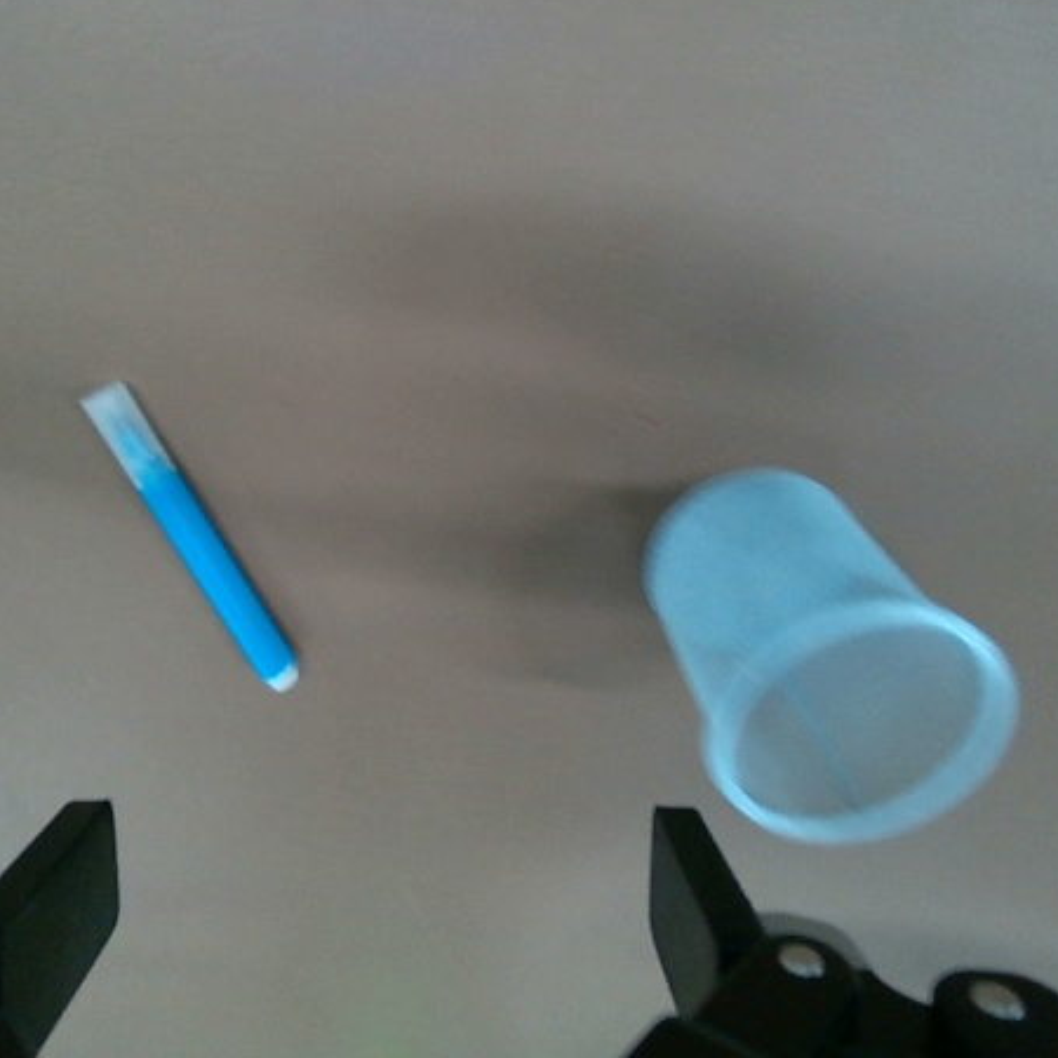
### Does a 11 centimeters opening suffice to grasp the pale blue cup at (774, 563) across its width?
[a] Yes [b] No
a

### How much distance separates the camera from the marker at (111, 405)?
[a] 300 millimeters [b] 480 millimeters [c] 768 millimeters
a

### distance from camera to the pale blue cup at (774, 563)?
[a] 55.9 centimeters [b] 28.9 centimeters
b

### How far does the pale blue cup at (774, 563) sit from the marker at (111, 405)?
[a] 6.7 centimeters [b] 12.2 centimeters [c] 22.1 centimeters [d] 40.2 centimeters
c

